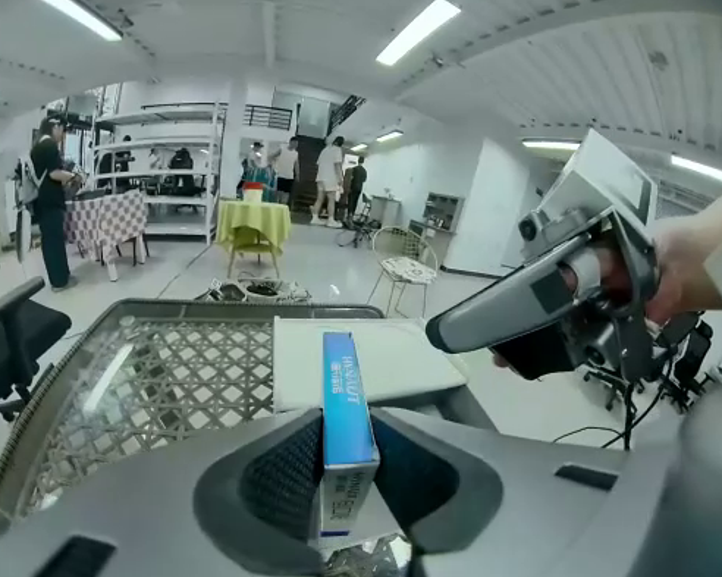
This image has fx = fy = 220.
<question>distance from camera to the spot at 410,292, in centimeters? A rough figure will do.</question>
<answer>267</answer>
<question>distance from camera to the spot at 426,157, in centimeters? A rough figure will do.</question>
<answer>429</answer>
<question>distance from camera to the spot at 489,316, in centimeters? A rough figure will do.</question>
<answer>11</answer>
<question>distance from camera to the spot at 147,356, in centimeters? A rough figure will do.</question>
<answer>26</answer>
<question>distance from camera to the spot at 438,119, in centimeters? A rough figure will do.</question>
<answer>346</answer>
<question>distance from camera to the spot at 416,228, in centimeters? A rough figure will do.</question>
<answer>422</answer>
